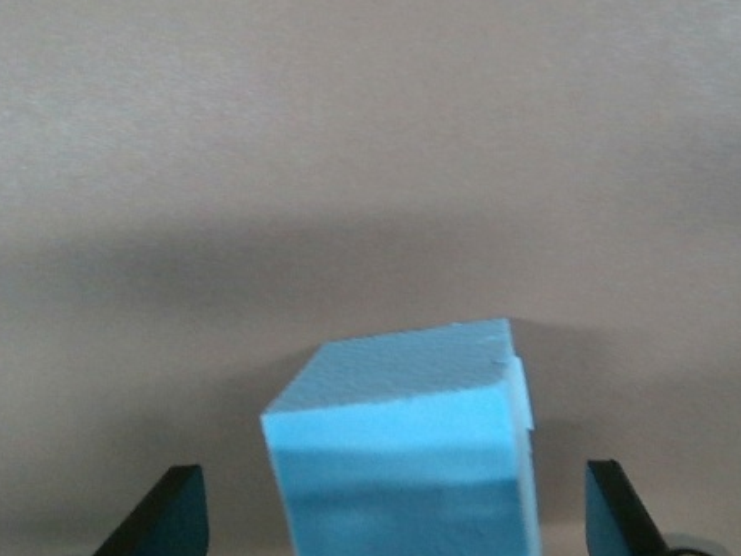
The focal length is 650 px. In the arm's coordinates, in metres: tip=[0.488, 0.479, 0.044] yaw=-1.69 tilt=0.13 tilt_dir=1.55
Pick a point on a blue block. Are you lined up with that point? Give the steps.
Blue block: at (396, 439)
Spot straight below the gripper: (397, 476)
Error right in the image ≈ 0.005 m
Error up in the image ≈ 0.022 m
Image right, in the arm's axes = (cos(yaw), sin(yaw)) = (cos(-1.69), sin(-1.69)) = (-0.119, -0.993)
Image up, in the arm's axes = (-sin(yaw), cos(yaw)) = (0.993, -0.119)
Move = error right × image right + error up × image up = 0.005 × (-0.119, -0.993) + 0.022 × (0.993, -0.119) = (0.021, -0.008) m
Target = tip + move = (0.488, 0.479) + (0.021, -0.008) = (0.509, 0.471) m
Distance to move = √(0.021² + (-0.008)²) = 0.022 m
Lined up (within 0.02 m)? 0.022 ≥ 0.02, so no
